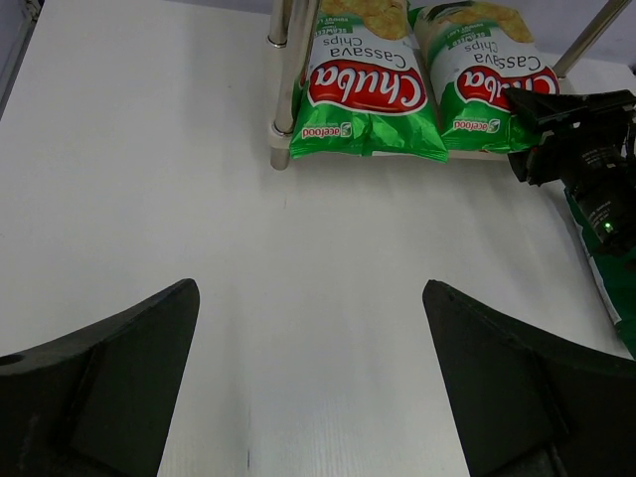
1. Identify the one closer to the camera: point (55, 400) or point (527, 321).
That would be point (55, 400).
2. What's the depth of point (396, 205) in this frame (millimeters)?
The camera is 513 mm from point (396, 205).
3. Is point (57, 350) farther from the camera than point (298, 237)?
no
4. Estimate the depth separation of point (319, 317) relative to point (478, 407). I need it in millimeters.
Point (319, 317) is 315 mm farther back.
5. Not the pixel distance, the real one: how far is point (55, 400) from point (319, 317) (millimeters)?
Roughly 358 mm.
